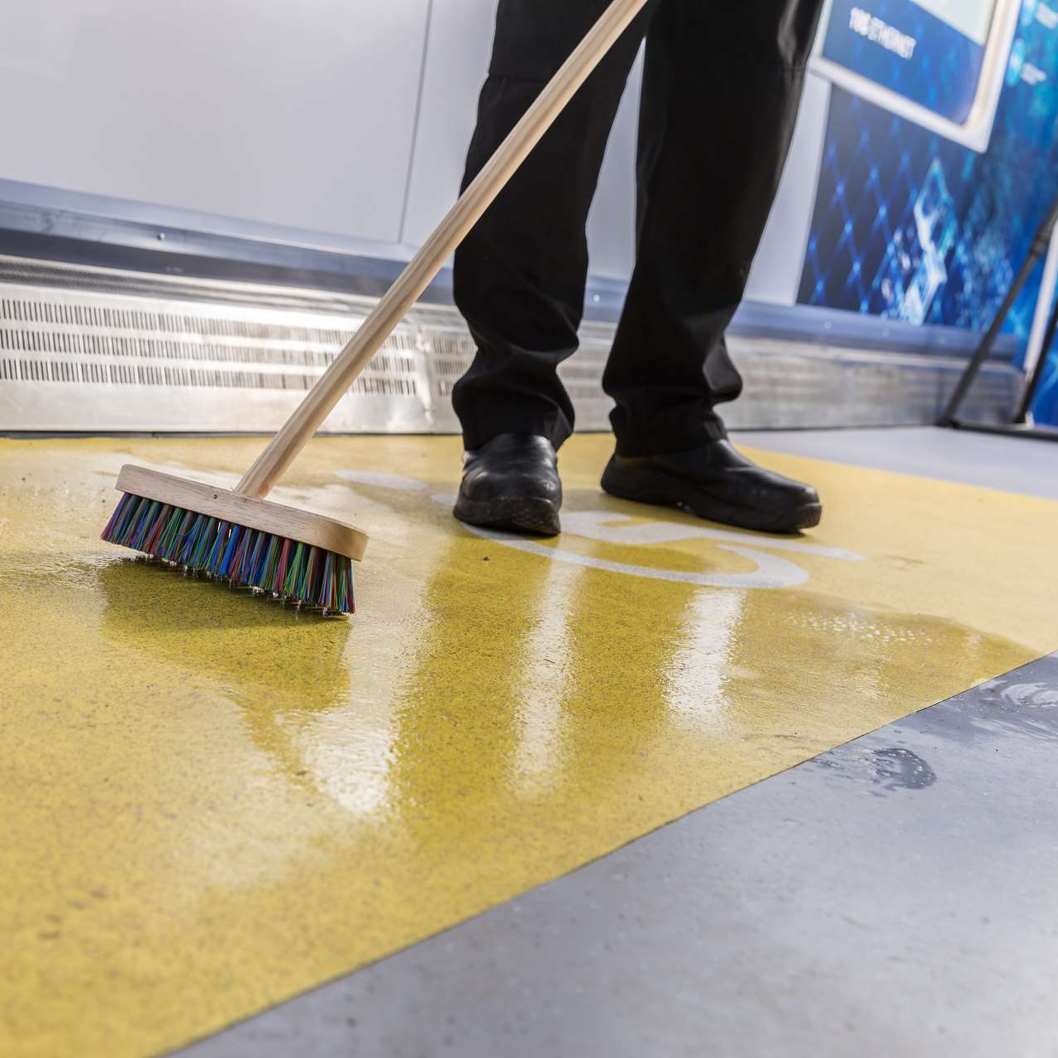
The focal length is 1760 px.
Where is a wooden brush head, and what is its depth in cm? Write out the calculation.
Pixel: (245, 509)
Edges: (121, 474), (366, 545)
Size in pixels = sqrt((366 - 121)**2 + (545 - 474)**2) = 255 px
True size ~ 21.8 cm
Distance = focal length * true size / size in pixels = 1760 * 21.8 / 255 = 150.5 cm
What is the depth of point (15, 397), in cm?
219.5
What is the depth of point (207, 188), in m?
2.46
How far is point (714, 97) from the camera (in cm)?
208.9
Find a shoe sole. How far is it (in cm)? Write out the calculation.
Pixel: (712, 507)
Edges: (599, 484), (818, 524)
Size in pixels = sqrt((818 - 599)**2 + (524 - 484)**2) = 223 px
True size ~ 27.7 cm
Distance = focal length * true size / size in pixels = 1760 * 27.7 / 223 = 218.6 cm
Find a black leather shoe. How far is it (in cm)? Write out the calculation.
Pixel: (715, 489)
Edges: (606, 467), (818, 508)
Size in pixels = sqrt((818 - 606)**2 + (508 - 467)**2) = 216 px
True size ~ 26.8 cm
Distance = focal length * true size / size in pixels = 1760 * 26.8 / 216 = 218.4 cm
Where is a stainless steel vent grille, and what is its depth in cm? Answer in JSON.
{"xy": [59, 335], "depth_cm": 224.6}
